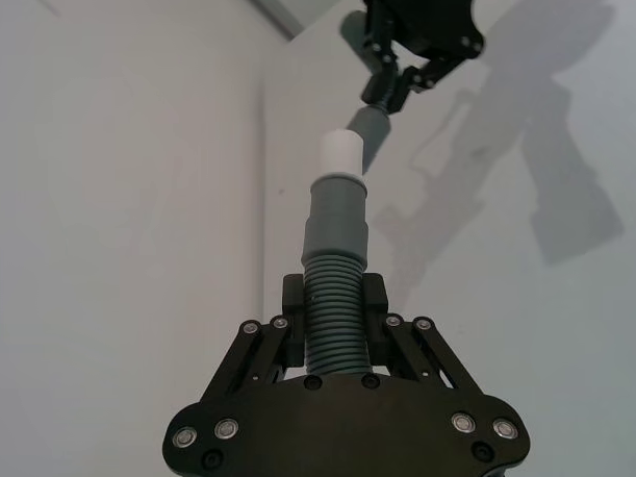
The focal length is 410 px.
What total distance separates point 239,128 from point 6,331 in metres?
0.430

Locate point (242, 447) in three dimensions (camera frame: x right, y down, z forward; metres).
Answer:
(-0.020, 0.054, 0.105)

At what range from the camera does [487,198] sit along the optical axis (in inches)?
14.58

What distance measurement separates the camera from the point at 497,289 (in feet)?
1.058

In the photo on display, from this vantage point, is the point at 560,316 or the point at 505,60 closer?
the point at 560,316

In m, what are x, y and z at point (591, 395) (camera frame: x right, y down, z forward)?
(0.170, 0.097, 0.251)

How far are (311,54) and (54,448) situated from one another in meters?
0.635

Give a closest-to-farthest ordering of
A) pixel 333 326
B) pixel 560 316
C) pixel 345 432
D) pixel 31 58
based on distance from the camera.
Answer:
pixel 345 432
pixel 333 326
pixel 560 316
pixel 31 58

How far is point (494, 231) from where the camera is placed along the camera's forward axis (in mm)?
350

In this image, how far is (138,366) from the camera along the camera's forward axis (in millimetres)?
373

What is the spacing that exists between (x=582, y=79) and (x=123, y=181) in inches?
18.09

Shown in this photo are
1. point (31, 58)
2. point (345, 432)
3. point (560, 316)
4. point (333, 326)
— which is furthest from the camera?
point (31, 58)

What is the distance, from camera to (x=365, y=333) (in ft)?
0.516

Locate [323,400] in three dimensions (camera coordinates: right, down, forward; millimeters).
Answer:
(2, 48, 120)

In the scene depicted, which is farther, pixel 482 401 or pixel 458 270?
pixel 458 270

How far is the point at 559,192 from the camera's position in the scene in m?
0.331

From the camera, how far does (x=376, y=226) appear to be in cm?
43.5

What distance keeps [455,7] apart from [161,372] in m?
0.387

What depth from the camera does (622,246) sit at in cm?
28.4

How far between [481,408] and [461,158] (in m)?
0.338

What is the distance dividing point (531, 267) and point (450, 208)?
0.099 meters

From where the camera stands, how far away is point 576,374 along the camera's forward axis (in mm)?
261

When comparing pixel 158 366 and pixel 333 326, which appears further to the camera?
pixel 158 366
